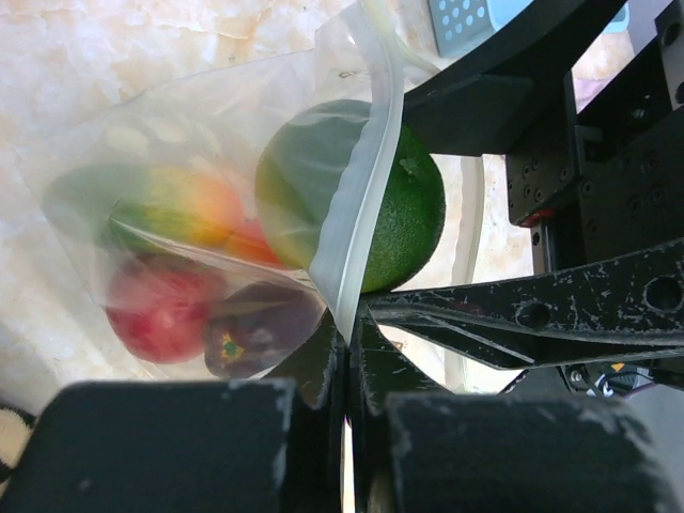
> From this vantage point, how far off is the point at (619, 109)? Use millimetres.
145 millimeters
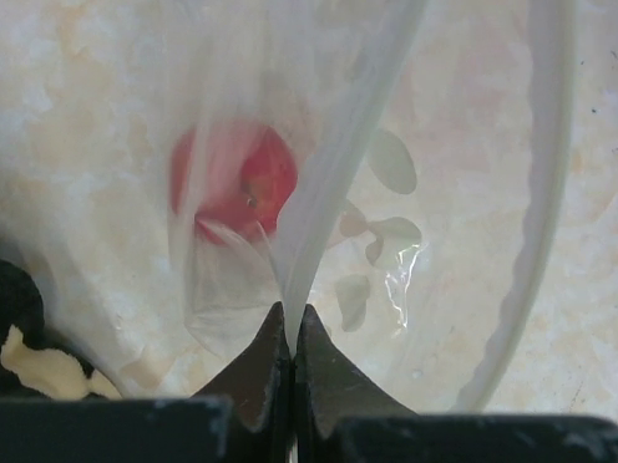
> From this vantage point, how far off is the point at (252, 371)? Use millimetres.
92 millimeters
